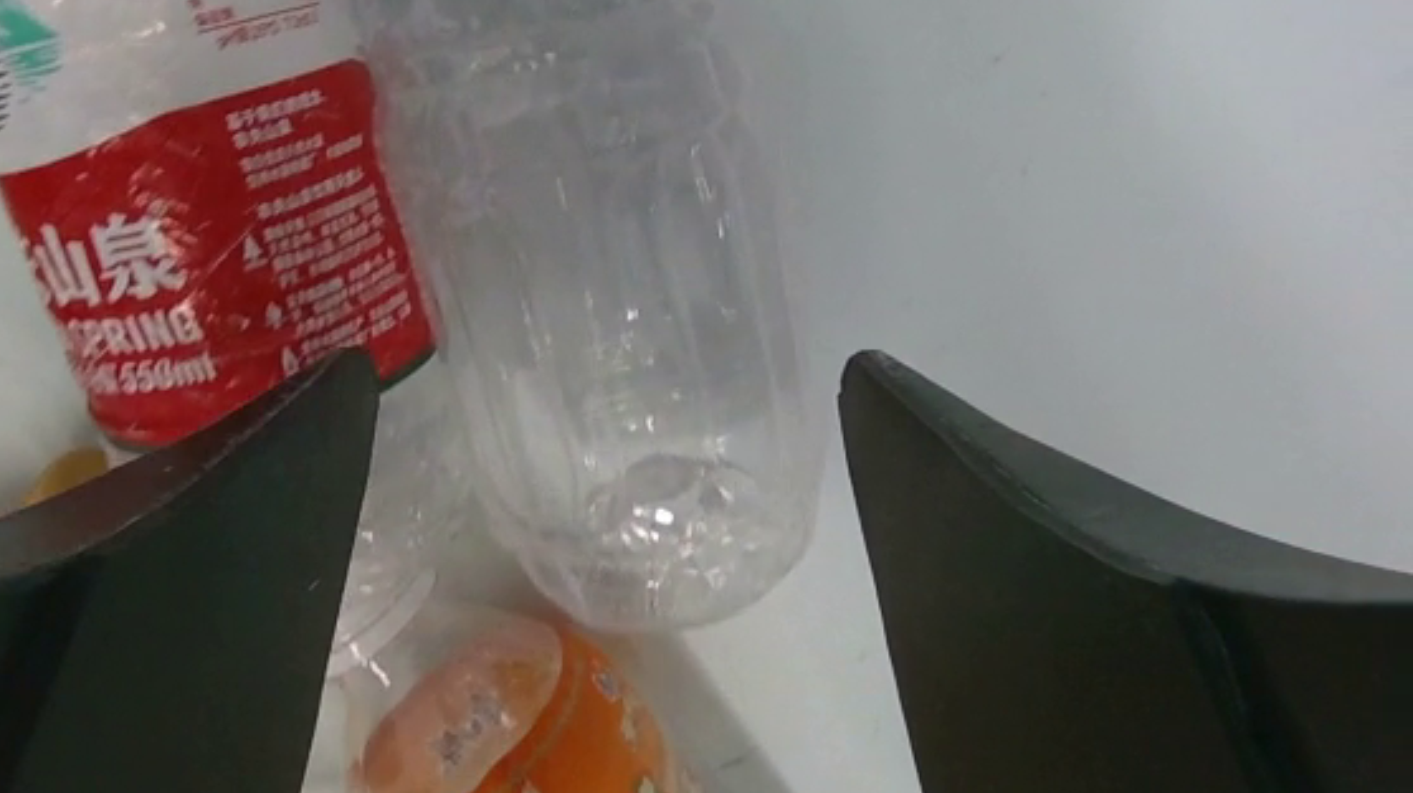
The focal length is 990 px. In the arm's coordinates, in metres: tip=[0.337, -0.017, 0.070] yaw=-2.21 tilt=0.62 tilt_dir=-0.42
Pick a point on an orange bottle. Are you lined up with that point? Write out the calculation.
Orange bottle: at (502, 756)
Spot straight below the gripper: (649, 264)
Gap right in the picture ≈ -0.022 m
Gap up in the picture ≈ -0.083 m
Picture right, in the arm's axes = (cos(yaw), sin(yaw)) = (cos(-2.21), sin(-2.21)) = (-0.597, -0.803)
Picture up, in the arm's axes = (-sin(yaw), cos(yaw)) = (0.803, -0.597)
Move = gap right · picture right + gap up · picture up = -0.022 · (-0.597, -0.803) + (-0.083) · (0.803, -0.597) = (-0.054, 0.067) m
Goal = tip + move = (0.337, -0.017) + (-0.054, 0.067) = (0.283, 0.050) m
Length of the move = √((-0.054)² + 0.067²) = 0.086 m
Lined up (within 0.02 m)? 0.086 ≥ 0.02, so no
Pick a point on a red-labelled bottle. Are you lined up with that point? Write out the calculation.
Red-labelled bottle: at (211, 198)
Spot straight below the gripper: (649, 264)
Gap right in the picture ≈ -0.057 m
Gap up in the picture ≈ 0.026 m
Picture right, in the arm's axes = (cos(yaw), sin(yaw)) = (cos(-2.21), sin(-2.21)) = (-0.597, -0.803)
Picture up, in the arm's axes = (-sin(yaw), cos(yaw)) = (0.803, -0.597)
Move = gap right · picture right + gap up · picture up = -0.057 · (-0.597, -0.803) + 0.026 · (0.803, -0.597) = (0.055, 0.030) m
Goal = tip + move = (0.337, -0.017) + (0.055, 0.030) = (0.392, 0.013) m
Length of the move = √(0.055² + 0.030²) = 0.063 m
Lined up (within 0.02 m)? 0.063 ≥ 0.02, so no
